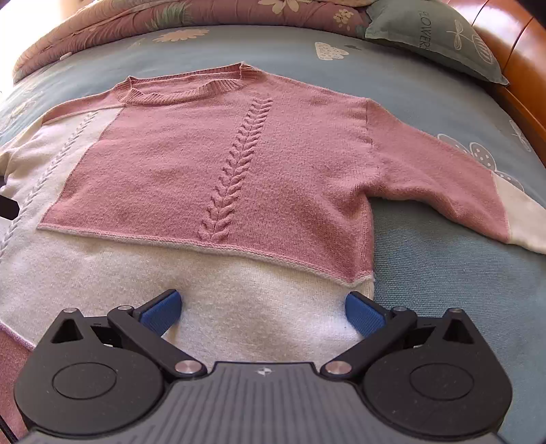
Seen from the camera, point column 290, row 60 lies at a depth of 35.1 cm.
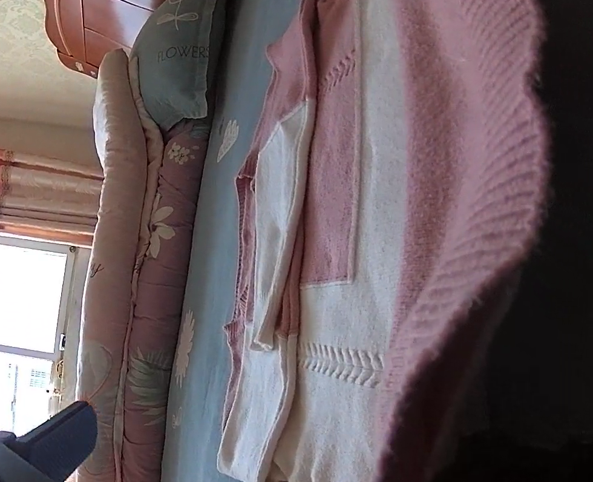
Seen from the camera, point column 53, row 226 lies at a depth of 222.2 cm.
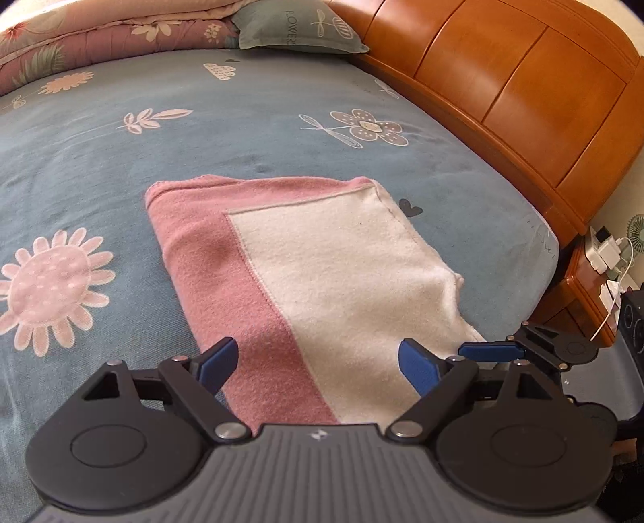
Seen from the camera, point column 524, row 286 lies at a depth of 39.2 cm.
